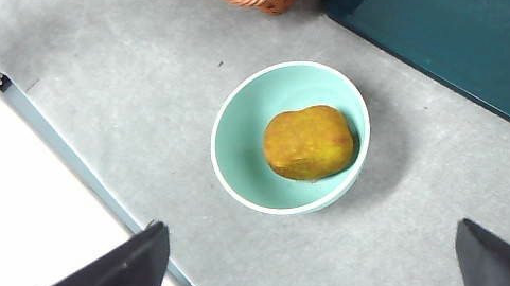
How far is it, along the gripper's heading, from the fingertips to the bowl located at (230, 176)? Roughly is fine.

The approach-axis offset between the TCP and the bowl located at (230, 176) is 22 centimeters.

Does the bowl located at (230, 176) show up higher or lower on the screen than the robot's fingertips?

The bowl located at (230, 176) is higher in the picture.

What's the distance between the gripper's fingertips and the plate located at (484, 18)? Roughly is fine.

The plate located at (484, 18) lies roughly 34 centimeters from the fingertips.

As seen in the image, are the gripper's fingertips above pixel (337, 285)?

Yes.

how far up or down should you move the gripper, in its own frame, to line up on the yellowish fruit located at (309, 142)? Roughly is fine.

The gripper's vertical error to the yellowish fruit located at (309, 142), expressed in its own frame, is 7 centimeters down.

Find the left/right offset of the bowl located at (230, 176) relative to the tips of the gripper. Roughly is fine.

Measured sideways from the fingers, the position of the bowl located at (230, 176) is 6 centimeters to the left.

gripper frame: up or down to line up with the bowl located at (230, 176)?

For pointing at the bowl located at (230, 176), the required vertical shift in the tool frame is down.

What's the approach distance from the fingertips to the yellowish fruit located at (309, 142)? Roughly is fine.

The yellowish fruit located at (309, 142) lies ahead of the gripper tips, along the gripper axis, by 22 centimeters.

